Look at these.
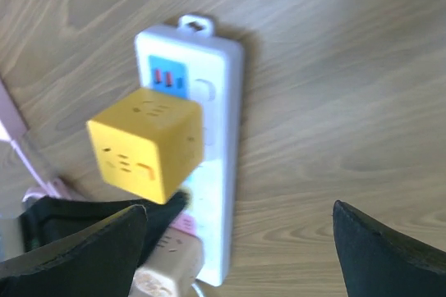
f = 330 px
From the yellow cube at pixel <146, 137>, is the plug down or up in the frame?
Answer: down
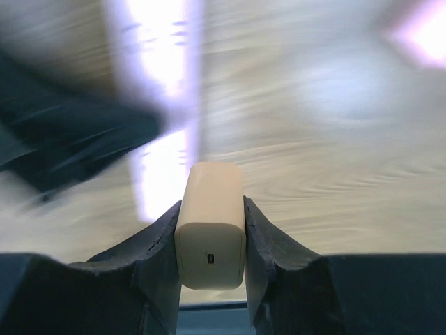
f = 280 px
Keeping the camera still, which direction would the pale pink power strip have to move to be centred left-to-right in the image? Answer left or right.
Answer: right
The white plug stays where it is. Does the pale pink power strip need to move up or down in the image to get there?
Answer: down
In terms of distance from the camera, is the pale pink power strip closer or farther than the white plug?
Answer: farther
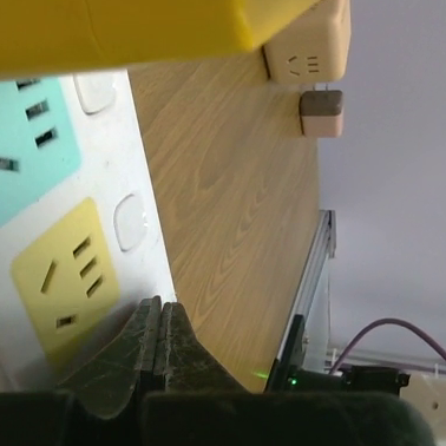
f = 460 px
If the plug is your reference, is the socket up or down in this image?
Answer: down
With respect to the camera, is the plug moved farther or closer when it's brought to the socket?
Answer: closer
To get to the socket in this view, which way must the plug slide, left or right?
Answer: left
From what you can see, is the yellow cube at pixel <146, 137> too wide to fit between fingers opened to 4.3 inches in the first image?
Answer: no
